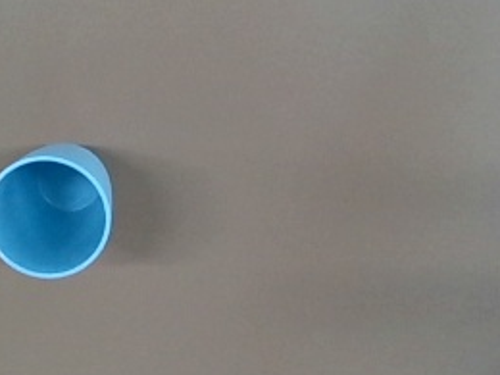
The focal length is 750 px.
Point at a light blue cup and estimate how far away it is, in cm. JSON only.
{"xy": [50, 200], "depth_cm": 56.4}
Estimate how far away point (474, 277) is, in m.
0.58
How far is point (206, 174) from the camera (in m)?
0.56
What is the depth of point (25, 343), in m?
0.59
